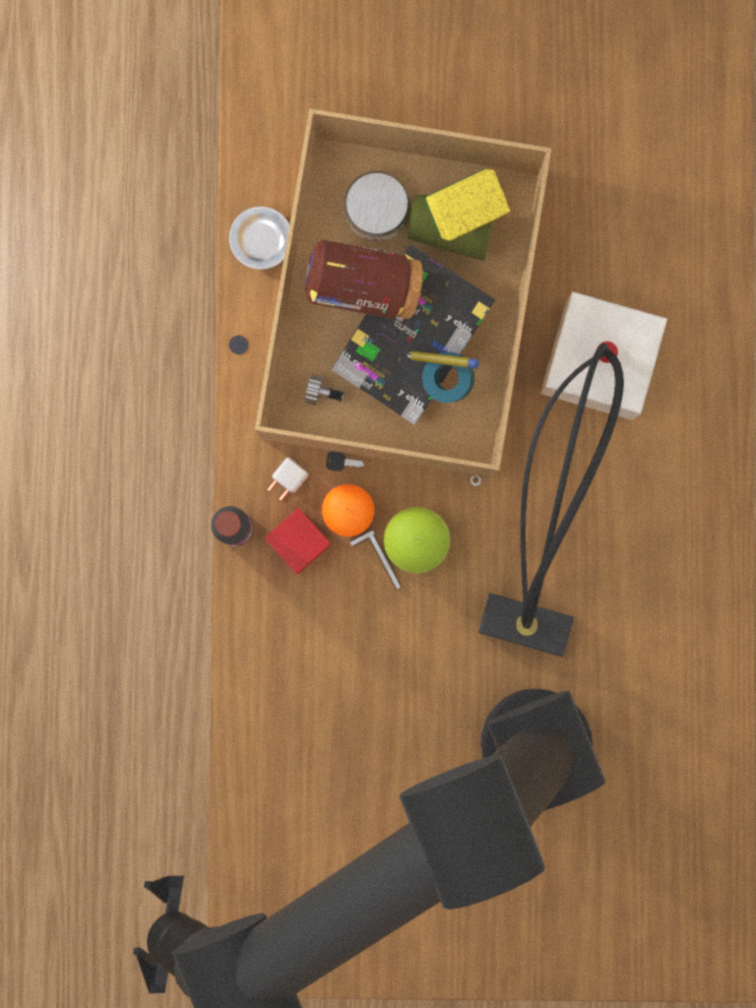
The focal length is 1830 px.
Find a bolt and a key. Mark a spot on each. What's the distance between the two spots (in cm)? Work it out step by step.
Bolt: pixel (321, 391), depth ≈ 230.8 cm
Key: pixel (340, 462), depth ≈ 232.9 cm
Offset in the image plane ≈ 9.2 cm
Depth offset = 232.9 − 230.8 = 2.1 cm
Distance = √(offset in the image plane² + depth offset²) = √(9.2² + 2.1²) = 9.4 cm
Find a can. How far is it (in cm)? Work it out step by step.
Location: (376, 206)
Edges: (377, 171), (377, 240)
Size in the image = 240 − 171 = 69 px
Real size ≈ 8.8 cm
Distance from the camera = focal length × real size ÷ size in the image = 1830 × 8.8 ÷ 69 = 233.4 cm
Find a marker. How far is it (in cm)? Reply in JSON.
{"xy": [443, 359], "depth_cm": 223.9}
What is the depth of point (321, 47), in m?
2.364
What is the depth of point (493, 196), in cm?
223.2
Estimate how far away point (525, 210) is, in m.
2.350
